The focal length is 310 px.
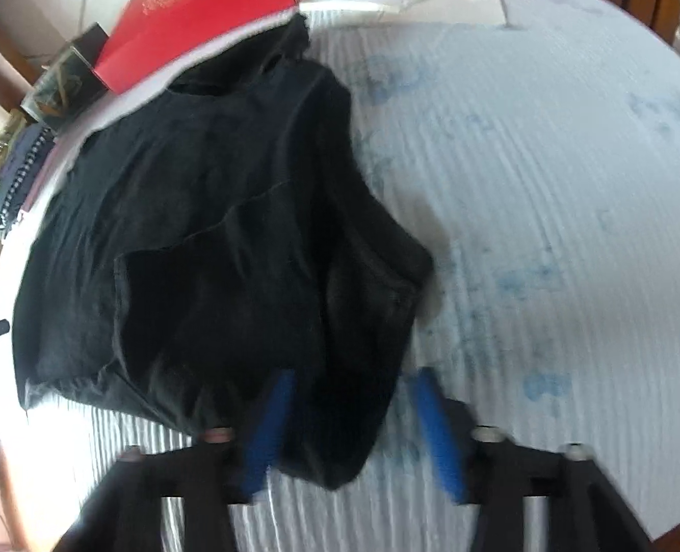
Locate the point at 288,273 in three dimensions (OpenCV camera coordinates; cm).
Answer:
(-2.5, -0.1, 15.2)

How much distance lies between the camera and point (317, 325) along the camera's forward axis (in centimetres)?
14.2

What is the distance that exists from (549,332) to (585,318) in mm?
24

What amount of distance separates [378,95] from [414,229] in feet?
0.41

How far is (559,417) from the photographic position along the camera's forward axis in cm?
11.1

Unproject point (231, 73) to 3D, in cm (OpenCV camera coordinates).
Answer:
(-10.6, -19.4, 24.3)

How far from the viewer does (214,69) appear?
240mm

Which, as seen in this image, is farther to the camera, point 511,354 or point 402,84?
point 402,84

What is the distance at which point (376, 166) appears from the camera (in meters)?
0.19

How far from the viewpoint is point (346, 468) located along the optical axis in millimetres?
119

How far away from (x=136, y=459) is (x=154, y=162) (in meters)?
0.25

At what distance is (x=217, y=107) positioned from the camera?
235 millimetres

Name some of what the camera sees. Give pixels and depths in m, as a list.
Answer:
- sheet (565,199): 0.148 m

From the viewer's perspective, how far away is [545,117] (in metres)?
0.17

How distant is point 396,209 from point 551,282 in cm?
9.6

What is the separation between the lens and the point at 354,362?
5.41 inches

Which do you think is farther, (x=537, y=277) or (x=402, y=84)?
(x=402, y=84)
